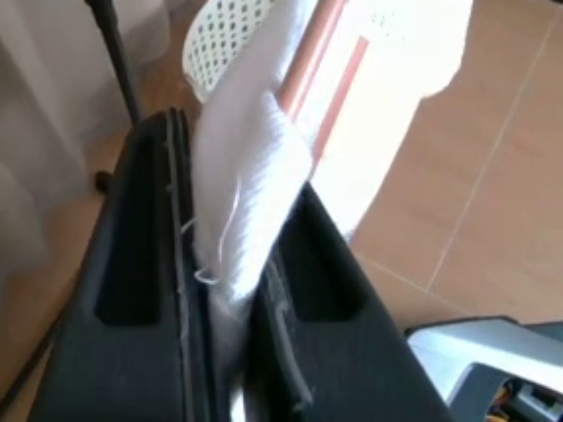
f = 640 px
Q: I'd like to know which is nearer the camera: the spot at (410, 191) or the spot at (50, 34).
A: The spot at (50, 34)
Q: The spot at (73, 61) and the spot at (522, 216): which is further from the camera?
A: The spot at (522, 216)
Q: So how far is the spot at (483, 146) from the spot at (73, 61)? Round it. Spell it out.
A: Ninety-three centimetres
Q: what is distance between the spot at (522, 216) and the spot at (197, 46)
Round it. Spell it out.
A: Seventy-eight centimetres
Q: Is the gap between the camera and the spot at (389, 238) smaller than 300 centimetres?
A: Yes
Q: Which object has the greater depth, the spot at (483, 146) or the spot at (197, 46)?
A: The spot at (483, 146)
Q: Please give distance of the spot at (50, 34) from the spot at (389, 238). Round it. Spell it out.
A: Eighty-three centimetres
